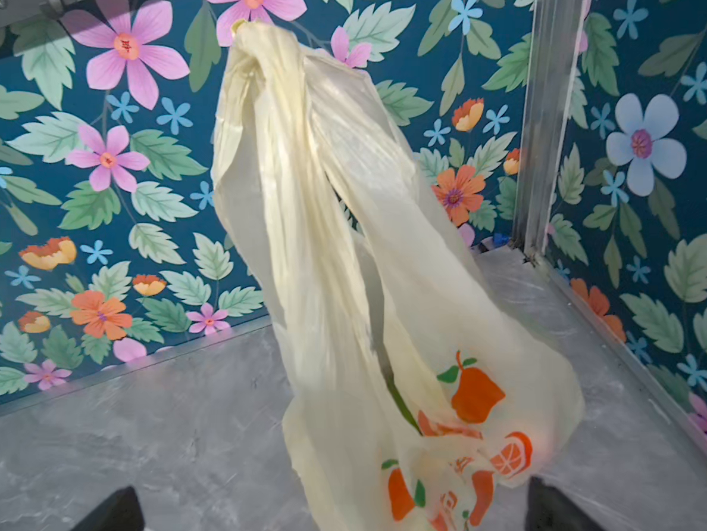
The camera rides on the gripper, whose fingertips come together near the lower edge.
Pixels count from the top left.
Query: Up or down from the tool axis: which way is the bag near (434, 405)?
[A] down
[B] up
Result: A
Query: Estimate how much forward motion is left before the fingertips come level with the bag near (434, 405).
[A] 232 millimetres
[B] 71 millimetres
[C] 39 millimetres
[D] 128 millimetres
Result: D
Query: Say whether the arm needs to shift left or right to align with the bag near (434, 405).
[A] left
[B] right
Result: B
